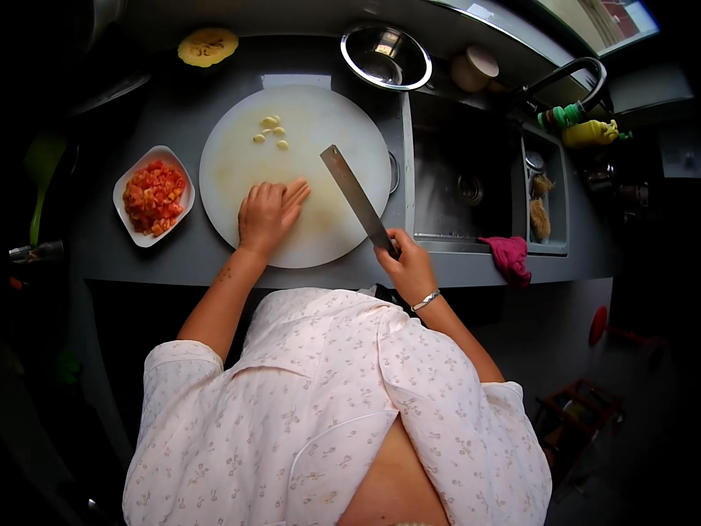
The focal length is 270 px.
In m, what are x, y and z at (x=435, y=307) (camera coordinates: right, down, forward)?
(0.130, 0.066, 0.393)

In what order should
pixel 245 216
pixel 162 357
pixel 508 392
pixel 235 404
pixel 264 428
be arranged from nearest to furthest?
pixel 264 428, pixel 235 404, pixel 162 357, pixel 508 392, pixel 245 216

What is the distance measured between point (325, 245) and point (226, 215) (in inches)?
7.76

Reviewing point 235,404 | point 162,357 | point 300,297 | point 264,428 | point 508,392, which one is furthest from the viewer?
point 300,297

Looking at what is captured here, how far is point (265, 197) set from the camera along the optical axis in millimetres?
417

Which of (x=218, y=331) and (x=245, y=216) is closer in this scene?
(x=218, y=331)

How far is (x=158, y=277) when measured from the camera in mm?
446

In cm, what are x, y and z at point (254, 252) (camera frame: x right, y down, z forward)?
(-15.0, -1.6, 40.3)

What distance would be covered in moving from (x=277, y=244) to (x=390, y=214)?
244mm

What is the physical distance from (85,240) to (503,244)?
41.56 inches

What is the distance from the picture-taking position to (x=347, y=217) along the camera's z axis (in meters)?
0.502

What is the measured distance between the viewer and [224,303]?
0.354 m

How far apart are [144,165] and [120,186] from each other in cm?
7.2

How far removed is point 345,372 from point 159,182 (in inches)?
18.96

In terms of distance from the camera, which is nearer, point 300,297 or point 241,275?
point 241,275

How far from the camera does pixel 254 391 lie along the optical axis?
0.633ft

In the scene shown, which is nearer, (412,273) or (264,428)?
(264,428)

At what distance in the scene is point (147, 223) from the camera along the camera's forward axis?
16.48 inches

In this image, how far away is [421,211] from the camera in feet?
4.086

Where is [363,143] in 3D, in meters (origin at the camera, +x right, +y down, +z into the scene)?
(0.031, -0.234, 0.497)

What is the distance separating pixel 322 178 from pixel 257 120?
181mm

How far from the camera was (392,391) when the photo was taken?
7.98 inches

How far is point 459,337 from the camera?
37.7 centimetres
